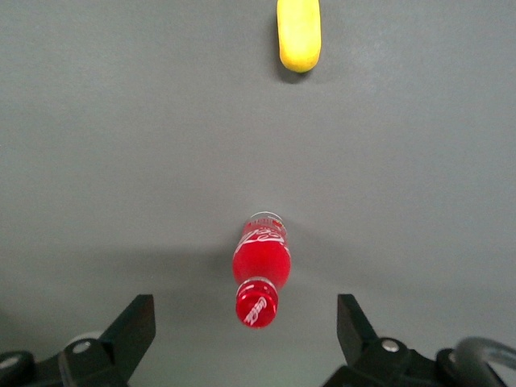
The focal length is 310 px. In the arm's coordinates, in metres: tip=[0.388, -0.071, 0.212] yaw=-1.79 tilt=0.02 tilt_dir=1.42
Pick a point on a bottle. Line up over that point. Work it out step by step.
Bottle: at (262, 254)
Going straight down, the gripper lands at: (255, 234)
Gap right in the picture ≈ 0.007 m
Gap up in the picture ≈ -0.009 m
Picture right, in the arm's axes = (cos(yaw), sin(yaw)) = (cos(-1.79), sin(-1.79)) = (-0.217, -0.976)
Picture up, in the arm's axes = (-sin(yaw), cos(yaw)) = (0.976, -0.217)
Move = gap right × picture right + gap up × picture up = 0.007 × (-0.217, -0.976) + (-0.009) × (0.976, -0.217) = (-0.010, -0.005) m
Goal = tip + move = (0.388, -0.071) + (-0.010, -0.005) = (0.378, -0.076) m
Distance to move = √((-0.010)² + (-0.005)²) = 0.011 m
Already lined up (within 0.02 m)? 0.011 < 0.02, so yes
